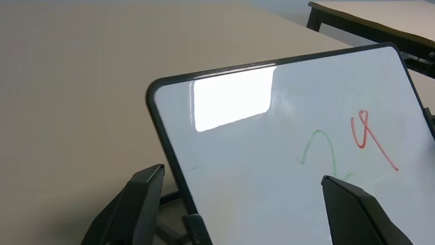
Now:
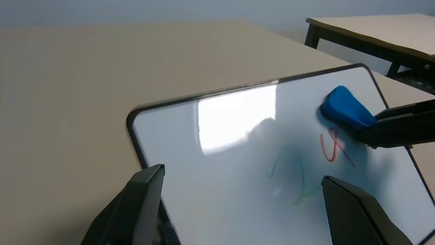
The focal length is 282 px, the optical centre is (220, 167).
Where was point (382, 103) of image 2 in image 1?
[411, 88]
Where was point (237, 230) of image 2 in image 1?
[267, 221]
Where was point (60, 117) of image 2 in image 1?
[56, 95]
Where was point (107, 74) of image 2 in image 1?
[105, 51]
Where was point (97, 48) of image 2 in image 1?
[92, 24]
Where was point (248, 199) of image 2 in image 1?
[278, 186]
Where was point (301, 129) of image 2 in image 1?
[331, 112]
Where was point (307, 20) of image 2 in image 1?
[309, 3]
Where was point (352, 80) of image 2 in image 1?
[381, 60]
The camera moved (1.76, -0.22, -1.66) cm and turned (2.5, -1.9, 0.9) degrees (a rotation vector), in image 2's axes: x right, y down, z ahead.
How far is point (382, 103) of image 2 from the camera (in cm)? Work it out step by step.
In image 1: (411, 88)
Lens distortion: small
With the camera's turn undone = (411, 88) rotated by (-2.5, 1.9, -0.9) degrees = (421, 96)
Shift in x = 421 - 382 = 39 px
Pixels from centre = 421 - 220 = 201 px
Depth = (focal length * move right - pixels from centre * move ahead) / shift = (282 * 1.76 - 201 * (-1.66)) / 39 = (496.32 - (-333.66)) / 39 = 829.98 / 39 = 21.3 cm
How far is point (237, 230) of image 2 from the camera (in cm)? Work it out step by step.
In image 1: (267, 221)
Lens distortion: small
With the camera's turn undone = (267, 221) rotated by (-2.5, 1.9, -0.9) degrees = (278, 233)
Shift in x = 278 - 237 = 41 px
Pixels from centre = 278 - 220 = 58 px
Depth = (focal length * move right - pixels from centre * move ahead) / shift = (282 * 1.76 - 58 * (-1.66)) / 41 = (496.32 - (-96.28)) / 41 = 592.6 / 41 = 14.5 cm
